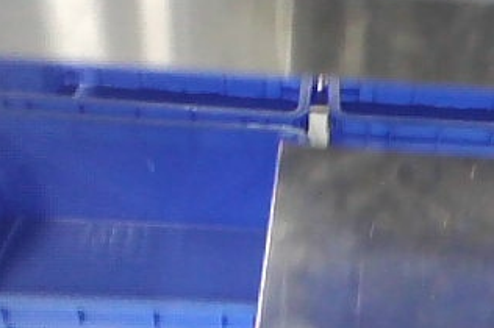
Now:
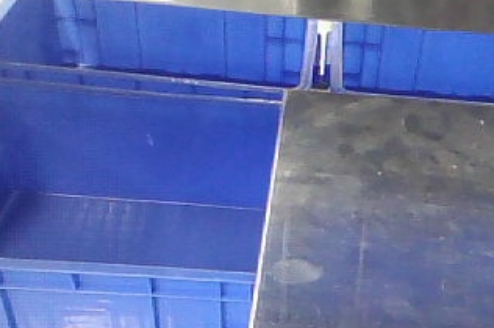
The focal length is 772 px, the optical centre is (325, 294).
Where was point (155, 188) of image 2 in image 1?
[157, 212]
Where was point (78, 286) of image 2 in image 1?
[83, 320]
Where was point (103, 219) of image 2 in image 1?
[106, 244]
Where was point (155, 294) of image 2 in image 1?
[158, 324]
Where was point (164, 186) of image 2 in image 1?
[166, 210]
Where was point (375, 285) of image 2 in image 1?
out of view
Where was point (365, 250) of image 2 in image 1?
[360, 309]
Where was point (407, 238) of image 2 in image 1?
[401, 294]
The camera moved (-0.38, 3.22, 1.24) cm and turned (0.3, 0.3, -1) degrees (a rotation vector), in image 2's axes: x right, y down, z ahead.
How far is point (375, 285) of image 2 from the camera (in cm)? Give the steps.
Same point in image 1: out of view, so can't triangulate
Estimated depth: about 37.0 cm
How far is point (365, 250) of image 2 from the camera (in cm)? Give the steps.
Same point in image 1: (360, 309)
Lens distortion: small
Without the rotation = (360, 309) rotated by (-0.3, -0.3, 1) degrees = (356, 314)
Parallax in y = 314 - 250 = 64 px
Pixels from centre = 314 - 294 = 20 px
Depth = (focal length * move down - pixels from centre * move ahead) / parallax = (772 * 3.22 - 20 * 1.24) / 64 = (2485.84 - 24.8) / 64 = 2461.04 / 64 = 38.5 cm
